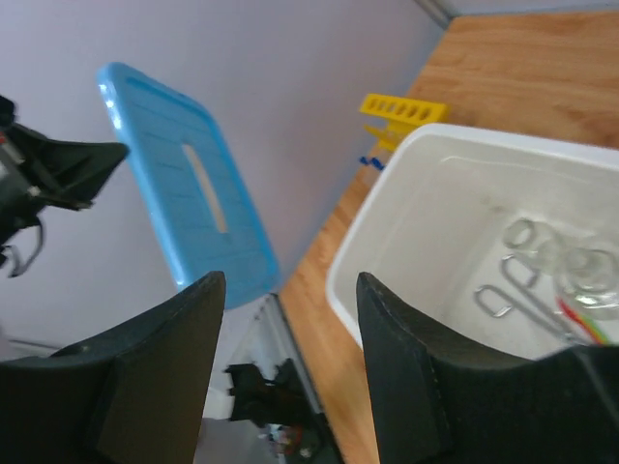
Operator: Compared with the left side of the image, does the right side show more or less of the white bin at (432, 217)?
Robot: More
Operator: Which side of the frame should the arm head for if it wants to touch the blue lid: right or left?
Robot: Left
Operator: Nudging the white bin at (432, 217) so it sits nearer the image's vertical centre line means moving it which way, right or left?
Robot: Left
